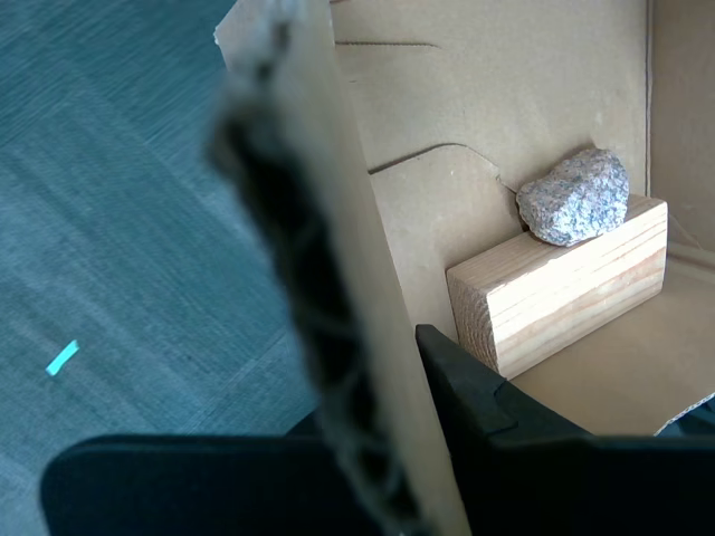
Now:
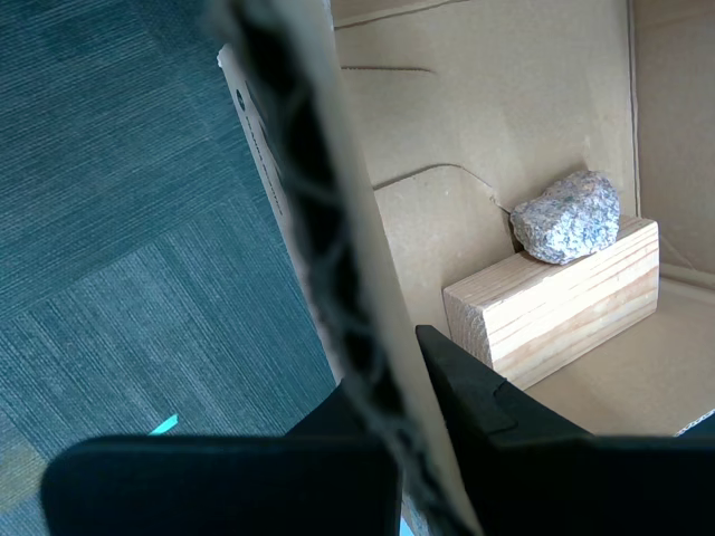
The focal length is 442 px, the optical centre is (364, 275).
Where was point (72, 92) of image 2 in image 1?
out of view
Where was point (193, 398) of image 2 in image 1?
[90, 320]
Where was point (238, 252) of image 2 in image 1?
[100, 157]
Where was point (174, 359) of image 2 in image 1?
[57, 282]
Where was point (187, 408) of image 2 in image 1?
[85, 332]
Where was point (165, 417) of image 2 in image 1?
[63, 344]
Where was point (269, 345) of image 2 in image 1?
[162, 253]
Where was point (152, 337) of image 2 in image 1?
[25, 263]
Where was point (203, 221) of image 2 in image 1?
[50, 127]
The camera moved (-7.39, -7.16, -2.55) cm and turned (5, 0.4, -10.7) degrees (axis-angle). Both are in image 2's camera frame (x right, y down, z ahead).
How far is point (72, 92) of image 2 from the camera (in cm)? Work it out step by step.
Match in image 1: out of view, so can't triangulate
Depth by eye: about 29.4 cm
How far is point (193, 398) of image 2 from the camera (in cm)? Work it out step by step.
Match in image 1: (90, 320)
Lens distortion: small
Without the rotation = (90, 320) rotated by (-5, -0.4, 10.7) degrees = (76, 307)
Parallax in x = 76 - 193 = -117 px
Pixels from centre = 76 - 364 = -288 px
Depth = (focal length * move right - pixels from centre * move ahead) / parallax = (442 * (-7.39) - (-288) * (-2.55)) / (-117) = (-3266.38 - 734.4) / (-117) = -4000.78 / (-117) = 34.2 cm
